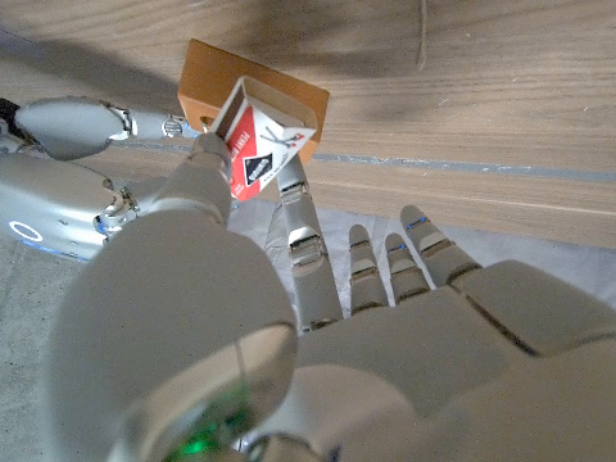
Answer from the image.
depth reading for the wooden block at column 217, row 77:
0.202 m
the match box at column 257, row 145 camera depth:
0.136 m
the spot at column 304, row 48 depth (from camera):
0.179 m
